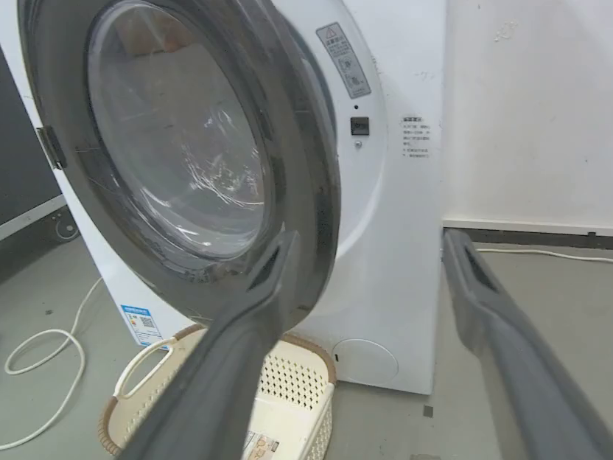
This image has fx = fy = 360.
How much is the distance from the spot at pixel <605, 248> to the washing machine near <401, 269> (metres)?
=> 0.767 meters
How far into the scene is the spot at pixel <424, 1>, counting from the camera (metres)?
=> 0.321 meters
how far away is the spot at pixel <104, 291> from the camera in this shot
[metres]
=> 1.095 meters
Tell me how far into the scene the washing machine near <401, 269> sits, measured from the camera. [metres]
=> 0.484 meters
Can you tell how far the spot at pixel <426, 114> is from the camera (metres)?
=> 0.370 meters
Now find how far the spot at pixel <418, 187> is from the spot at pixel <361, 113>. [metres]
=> 0.110 meters
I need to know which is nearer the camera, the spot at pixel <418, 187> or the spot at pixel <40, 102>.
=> The spot at pixel <418, 187>
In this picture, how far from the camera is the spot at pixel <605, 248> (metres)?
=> 0.855 meters
